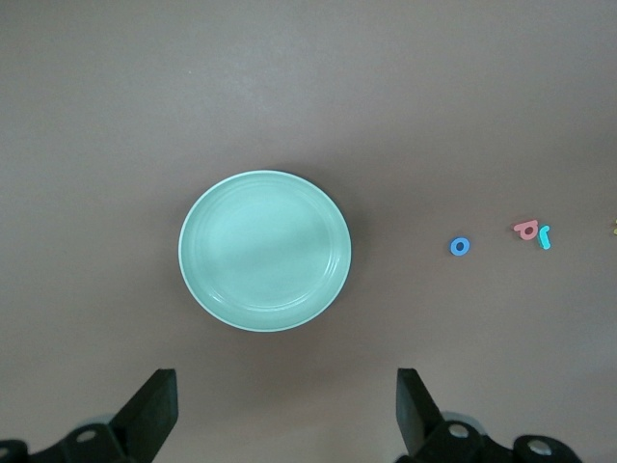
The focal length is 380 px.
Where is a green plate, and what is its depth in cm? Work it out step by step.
Position in the image: (264, 250)
Endpoints: (178, 251), (350, 251)
Apparent size = 350 - 178 = 172 px
Actual size: about 19.7 cm
Distance = focal length * actual size / apparent size = 380 * 19.7 / 172 = 43.5 cm
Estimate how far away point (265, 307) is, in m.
0.467
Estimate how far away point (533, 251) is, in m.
0.492
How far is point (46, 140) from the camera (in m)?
0.395
